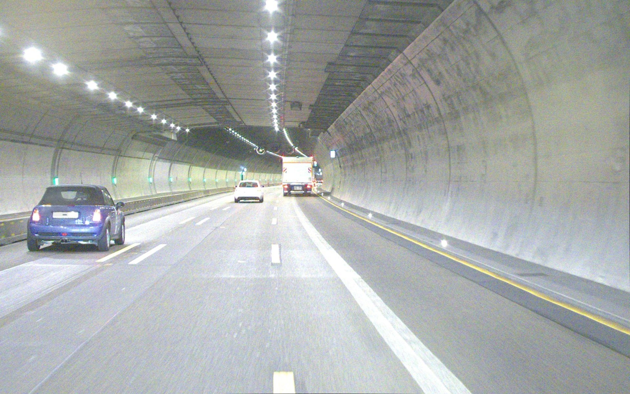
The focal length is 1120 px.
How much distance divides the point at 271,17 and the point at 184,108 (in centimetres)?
3451

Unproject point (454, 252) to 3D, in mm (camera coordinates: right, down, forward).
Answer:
(2897, 1213, 22914)

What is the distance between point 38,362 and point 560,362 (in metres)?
4.33

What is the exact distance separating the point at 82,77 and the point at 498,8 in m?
22.9

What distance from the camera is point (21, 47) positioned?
99.1ft

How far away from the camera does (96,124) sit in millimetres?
60681

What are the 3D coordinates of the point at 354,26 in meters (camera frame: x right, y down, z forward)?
(1.01, -3.95, 26.90)

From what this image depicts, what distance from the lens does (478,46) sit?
23.1 metres

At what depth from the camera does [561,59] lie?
18.0 m

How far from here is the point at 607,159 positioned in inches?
649

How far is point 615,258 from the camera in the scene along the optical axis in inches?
605

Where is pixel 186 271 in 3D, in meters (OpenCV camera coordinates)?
(-2.06, 1.26, 18.22)

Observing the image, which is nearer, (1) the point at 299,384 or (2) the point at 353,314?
(1) the point at 299,384

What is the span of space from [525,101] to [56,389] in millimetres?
14838

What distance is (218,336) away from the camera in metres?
10.8

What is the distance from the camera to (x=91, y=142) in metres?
61.5

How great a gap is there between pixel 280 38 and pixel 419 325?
17.3 meters

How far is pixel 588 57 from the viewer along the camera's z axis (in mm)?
16564

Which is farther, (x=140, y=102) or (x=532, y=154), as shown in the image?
(x=140, y=102)

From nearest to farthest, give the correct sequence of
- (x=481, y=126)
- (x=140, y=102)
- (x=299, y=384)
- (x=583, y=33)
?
(x=299, y=384) → (x=583, y=33) → (x=481, y=126) → (x=140, y=102)

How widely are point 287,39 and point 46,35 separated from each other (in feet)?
20.5

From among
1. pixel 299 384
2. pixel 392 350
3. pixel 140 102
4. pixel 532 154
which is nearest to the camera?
pixel 299 384

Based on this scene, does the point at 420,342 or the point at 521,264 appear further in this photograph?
the point at 521,264
